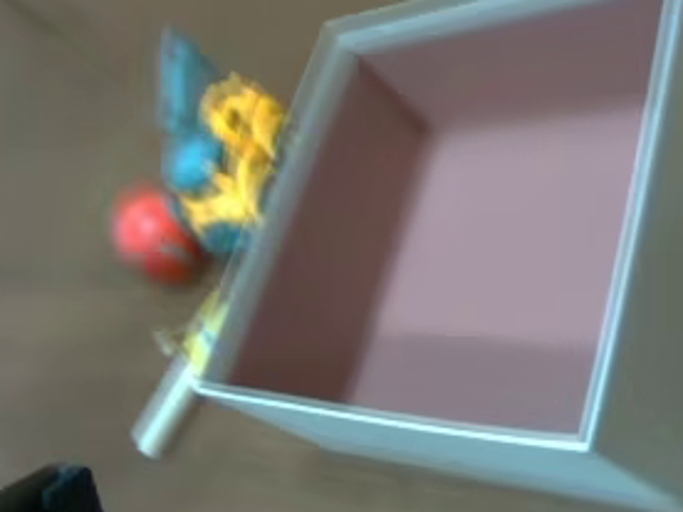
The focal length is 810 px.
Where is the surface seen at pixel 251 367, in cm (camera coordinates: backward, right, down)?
(-36.6, -3.8, 4.9)

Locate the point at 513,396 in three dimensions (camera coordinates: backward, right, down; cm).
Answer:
(-35.7, 7.8, 6.4)

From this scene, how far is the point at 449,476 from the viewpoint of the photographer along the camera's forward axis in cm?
36.2

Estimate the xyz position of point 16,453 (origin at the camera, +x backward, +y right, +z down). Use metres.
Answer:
(-0.616, -0.226, 0.139)

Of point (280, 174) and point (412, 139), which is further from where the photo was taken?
point (412, 139)

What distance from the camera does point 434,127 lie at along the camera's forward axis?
1.478 ft

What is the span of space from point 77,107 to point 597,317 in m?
0.688

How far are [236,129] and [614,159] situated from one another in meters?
0.246

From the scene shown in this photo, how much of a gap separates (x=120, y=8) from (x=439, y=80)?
2.138 feet

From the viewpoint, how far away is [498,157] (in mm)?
430

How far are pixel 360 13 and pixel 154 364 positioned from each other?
29.3 centimetres

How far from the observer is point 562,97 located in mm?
382

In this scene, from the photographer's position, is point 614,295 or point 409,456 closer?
point 614,295

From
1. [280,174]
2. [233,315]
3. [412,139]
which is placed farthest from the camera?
[412,139]

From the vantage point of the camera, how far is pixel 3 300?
75.9 centimetres

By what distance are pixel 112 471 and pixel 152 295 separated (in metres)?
0.128

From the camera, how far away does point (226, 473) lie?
1.516ft

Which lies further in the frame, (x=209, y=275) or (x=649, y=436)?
(x=209, y=275)

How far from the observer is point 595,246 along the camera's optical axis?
0.364 meters

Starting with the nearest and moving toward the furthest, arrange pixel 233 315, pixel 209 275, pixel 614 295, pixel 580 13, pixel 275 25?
1. pixel 614 295
2. pixel 580 13
3. pixel 233 315
4. pixel 209 275
5. pixel 275 25

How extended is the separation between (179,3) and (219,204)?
416mm

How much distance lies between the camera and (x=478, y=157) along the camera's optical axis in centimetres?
44.0

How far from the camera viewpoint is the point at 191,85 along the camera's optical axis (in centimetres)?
52.7
